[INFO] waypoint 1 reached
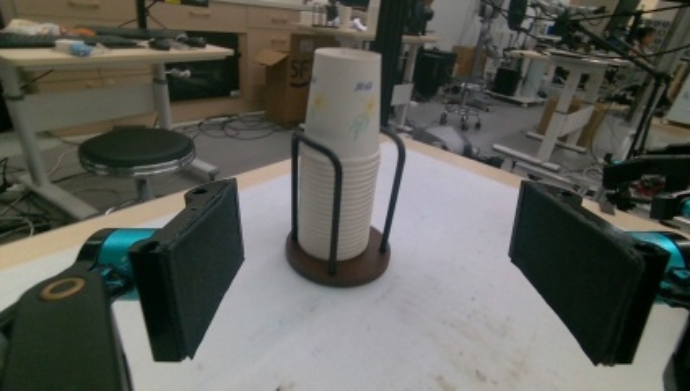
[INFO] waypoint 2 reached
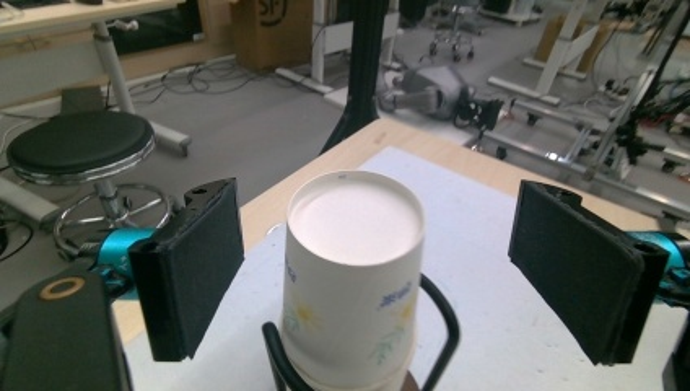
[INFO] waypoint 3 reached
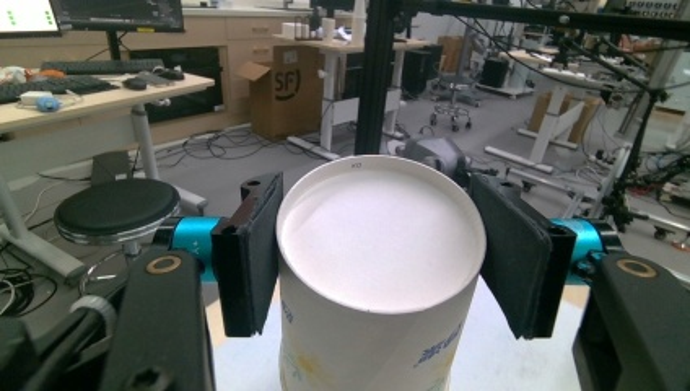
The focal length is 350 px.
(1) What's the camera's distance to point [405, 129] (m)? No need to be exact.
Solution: 3.0
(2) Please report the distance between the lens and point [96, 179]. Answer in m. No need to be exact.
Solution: 1.8
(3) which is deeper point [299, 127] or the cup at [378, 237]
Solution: point [299, 127]
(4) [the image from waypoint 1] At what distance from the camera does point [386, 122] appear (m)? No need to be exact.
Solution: 1.5
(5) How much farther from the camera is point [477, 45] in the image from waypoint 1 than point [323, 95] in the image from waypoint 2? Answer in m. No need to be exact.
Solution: 2.2
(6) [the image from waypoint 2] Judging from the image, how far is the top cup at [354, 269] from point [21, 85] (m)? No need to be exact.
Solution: 1.8
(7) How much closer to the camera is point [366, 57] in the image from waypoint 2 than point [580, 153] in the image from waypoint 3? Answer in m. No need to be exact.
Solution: 1.6
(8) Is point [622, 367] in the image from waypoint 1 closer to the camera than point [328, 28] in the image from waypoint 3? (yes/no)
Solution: Yes.
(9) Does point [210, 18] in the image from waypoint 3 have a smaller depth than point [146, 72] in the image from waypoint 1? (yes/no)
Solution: No.
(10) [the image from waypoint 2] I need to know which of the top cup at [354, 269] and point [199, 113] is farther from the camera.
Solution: point [199, 113]
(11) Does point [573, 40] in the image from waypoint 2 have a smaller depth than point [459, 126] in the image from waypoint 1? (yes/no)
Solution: Yes.
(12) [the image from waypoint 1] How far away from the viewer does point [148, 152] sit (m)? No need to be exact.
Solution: 1.0
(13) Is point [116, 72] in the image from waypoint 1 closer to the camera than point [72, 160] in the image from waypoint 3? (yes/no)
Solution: No.
